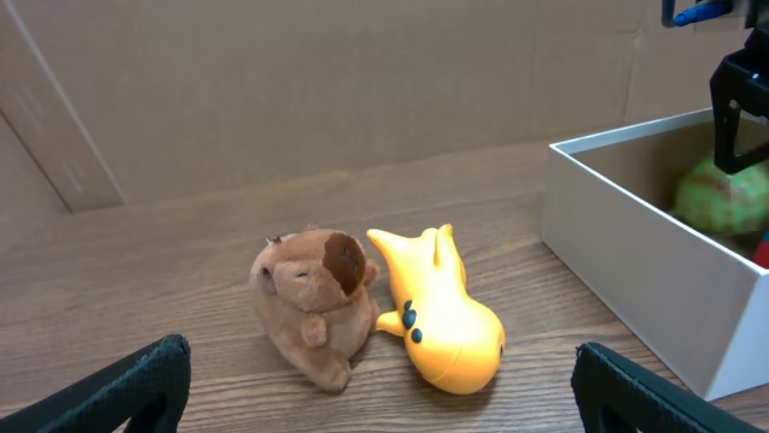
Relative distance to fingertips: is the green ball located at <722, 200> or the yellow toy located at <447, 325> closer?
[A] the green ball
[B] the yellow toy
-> [B]
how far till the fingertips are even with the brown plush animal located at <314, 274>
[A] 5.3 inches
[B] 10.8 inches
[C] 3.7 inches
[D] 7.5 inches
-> [A]
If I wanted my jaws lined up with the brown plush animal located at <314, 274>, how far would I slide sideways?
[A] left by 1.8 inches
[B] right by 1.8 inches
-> [A]
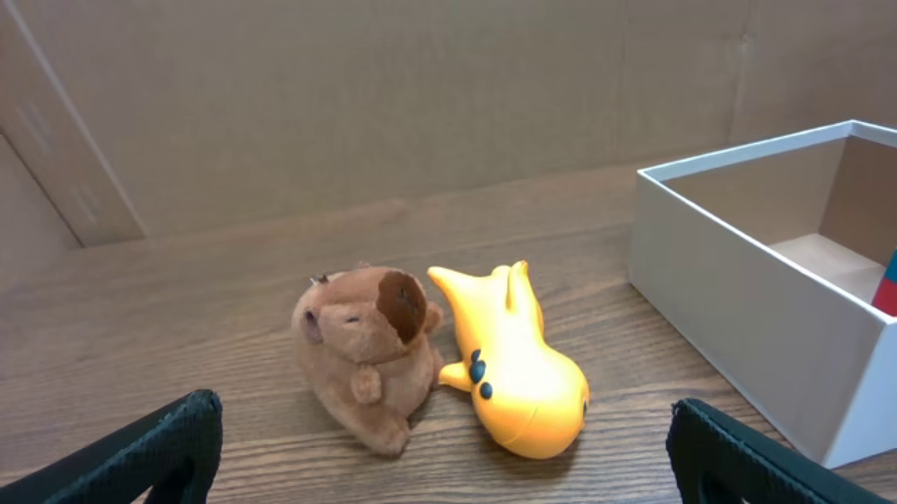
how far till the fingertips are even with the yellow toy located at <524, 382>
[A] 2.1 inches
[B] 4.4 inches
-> [B]
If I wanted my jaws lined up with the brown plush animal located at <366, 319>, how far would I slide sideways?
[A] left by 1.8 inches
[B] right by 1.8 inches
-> [A]
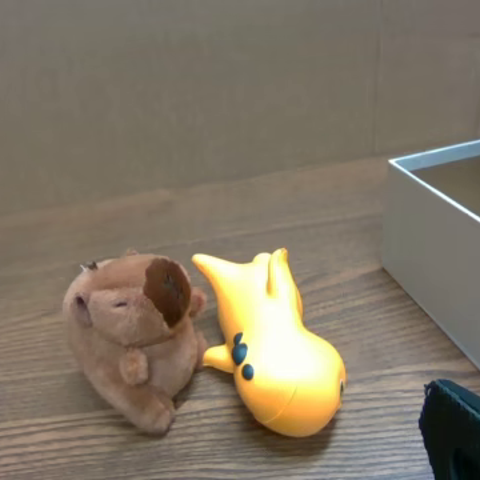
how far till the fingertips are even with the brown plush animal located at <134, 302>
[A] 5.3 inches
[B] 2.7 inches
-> [A]
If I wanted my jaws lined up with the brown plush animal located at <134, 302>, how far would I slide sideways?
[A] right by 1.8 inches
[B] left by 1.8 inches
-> [B]
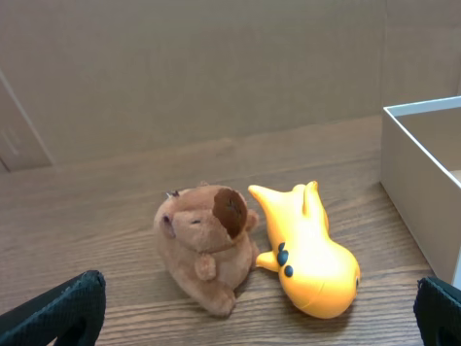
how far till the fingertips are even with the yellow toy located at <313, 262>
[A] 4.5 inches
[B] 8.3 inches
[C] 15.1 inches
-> [A]
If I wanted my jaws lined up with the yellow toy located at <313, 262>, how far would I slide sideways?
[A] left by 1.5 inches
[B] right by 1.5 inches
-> [B]
